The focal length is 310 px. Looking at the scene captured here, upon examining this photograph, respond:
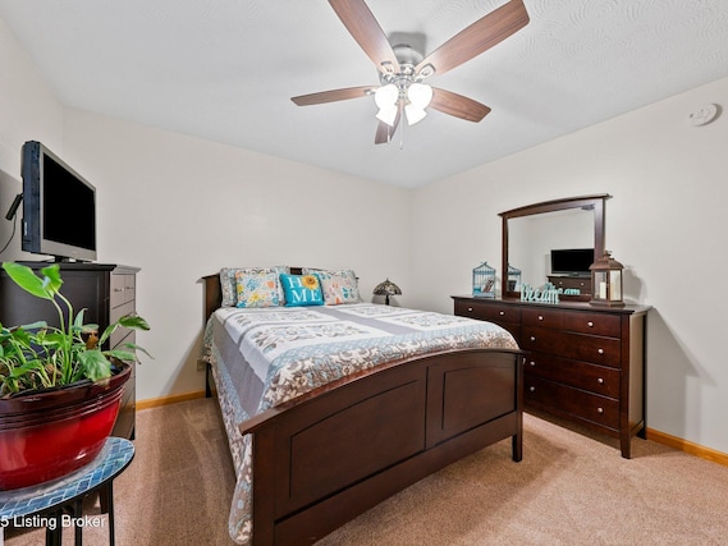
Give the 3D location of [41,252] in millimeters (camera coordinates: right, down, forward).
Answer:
(-1378, -87, 1379)

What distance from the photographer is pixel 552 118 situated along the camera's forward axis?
96.8 inches

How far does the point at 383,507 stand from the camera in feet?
5.14

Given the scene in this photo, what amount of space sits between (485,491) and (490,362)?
2.21 ft

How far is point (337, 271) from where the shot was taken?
362 cm

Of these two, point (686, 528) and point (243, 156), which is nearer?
point (686, 528)

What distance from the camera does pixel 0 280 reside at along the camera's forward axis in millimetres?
1386

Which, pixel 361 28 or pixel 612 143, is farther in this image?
pixel 612 143

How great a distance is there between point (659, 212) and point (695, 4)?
129cm

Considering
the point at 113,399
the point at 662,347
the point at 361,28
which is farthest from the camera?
the point at 662,347

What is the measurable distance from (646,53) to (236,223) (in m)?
3.29

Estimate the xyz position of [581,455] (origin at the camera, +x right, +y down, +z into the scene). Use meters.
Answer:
(1.41, 1.19, 2.00)

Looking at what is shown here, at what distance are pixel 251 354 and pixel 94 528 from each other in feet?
3.39

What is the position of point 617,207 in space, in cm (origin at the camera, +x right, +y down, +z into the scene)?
(201, -52, 244)

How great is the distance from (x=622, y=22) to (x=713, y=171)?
124 cm

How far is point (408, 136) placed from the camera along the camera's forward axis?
2.82m

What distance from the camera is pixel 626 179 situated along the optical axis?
2.38 meters

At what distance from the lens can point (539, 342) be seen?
8.11ft

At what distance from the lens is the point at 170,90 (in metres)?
2.21

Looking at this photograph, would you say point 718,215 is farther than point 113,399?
Yes

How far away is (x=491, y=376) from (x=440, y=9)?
75.4 inches

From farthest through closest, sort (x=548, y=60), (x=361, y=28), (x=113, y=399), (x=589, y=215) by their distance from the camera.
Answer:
(x=589, y=215), (x=548, y=60), (x=361, y=28), (x=113, y=399)

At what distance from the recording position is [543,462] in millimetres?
1928
